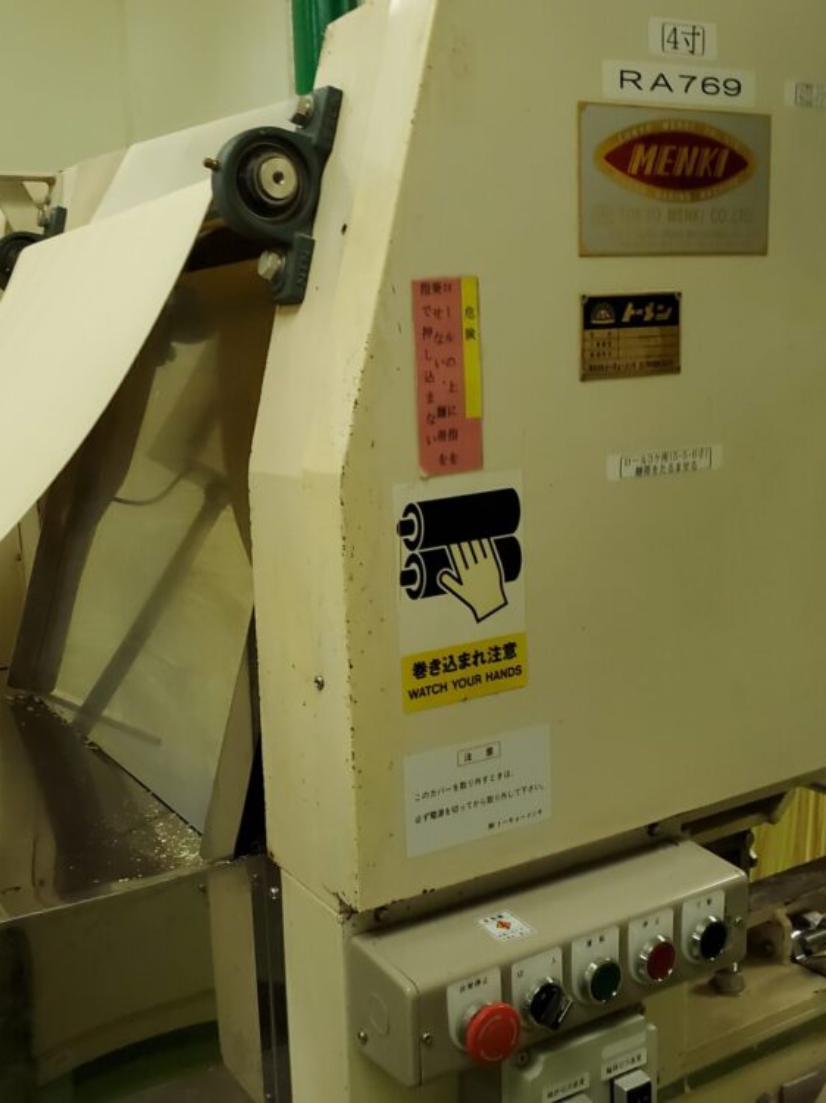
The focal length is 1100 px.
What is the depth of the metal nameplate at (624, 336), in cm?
77.5
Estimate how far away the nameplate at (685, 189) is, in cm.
77.3
